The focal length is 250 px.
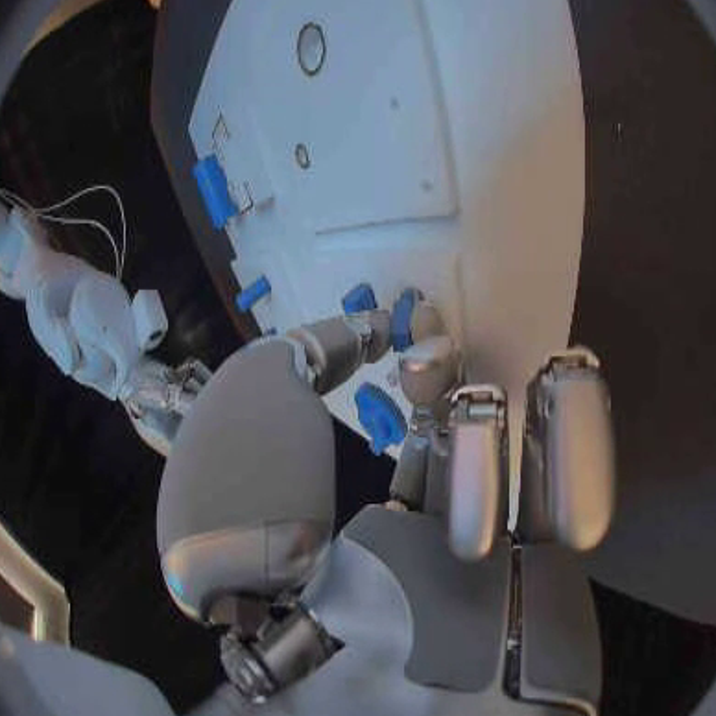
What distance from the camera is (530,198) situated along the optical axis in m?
0.07

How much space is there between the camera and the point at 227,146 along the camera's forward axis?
0.17 metres

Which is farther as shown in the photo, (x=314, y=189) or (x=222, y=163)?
(x=222, y=163)

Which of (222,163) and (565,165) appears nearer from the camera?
(565,165)

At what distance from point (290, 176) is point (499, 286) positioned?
139 mm

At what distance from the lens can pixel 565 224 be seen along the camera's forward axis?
0.06m

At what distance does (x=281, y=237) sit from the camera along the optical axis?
203mm

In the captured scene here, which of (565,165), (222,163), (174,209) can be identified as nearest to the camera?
(565,165)

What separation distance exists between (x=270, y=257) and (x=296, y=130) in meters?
0.13

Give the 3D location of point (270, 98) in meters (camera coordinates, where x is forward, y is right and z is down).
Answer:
(0.122, -0.058, -0.132)

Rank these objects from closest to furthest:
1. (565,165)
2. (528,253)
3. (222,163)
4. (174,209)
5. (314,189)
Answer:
(565,165) < (528,253) < (314,189) < (222,163) < (174,209)

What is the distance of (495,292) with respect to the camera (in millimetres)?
99

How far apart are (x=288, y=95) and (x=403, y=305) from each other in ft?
0.39

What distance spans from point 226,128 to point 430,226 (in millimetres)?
185

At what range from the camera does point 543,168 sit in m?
0.06

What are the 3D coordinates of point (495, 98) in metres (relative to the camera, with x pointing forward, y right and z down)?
(0.059, 0.045, -0.072)

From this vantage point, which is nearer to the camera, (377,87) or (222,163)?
(377,87)

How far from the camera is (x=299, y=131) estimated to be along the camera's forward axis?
0.399 feet

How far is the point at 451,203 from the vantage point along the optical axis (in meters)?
0.09

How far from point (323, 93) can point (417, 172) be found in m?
0.06

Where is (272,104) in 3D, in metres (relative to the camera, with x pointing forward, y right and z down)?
(0.124, -0.057, -0.129)

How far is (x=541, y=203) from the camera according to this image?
6.7cm

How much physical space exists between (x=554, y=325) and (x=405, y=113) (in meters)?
0.09
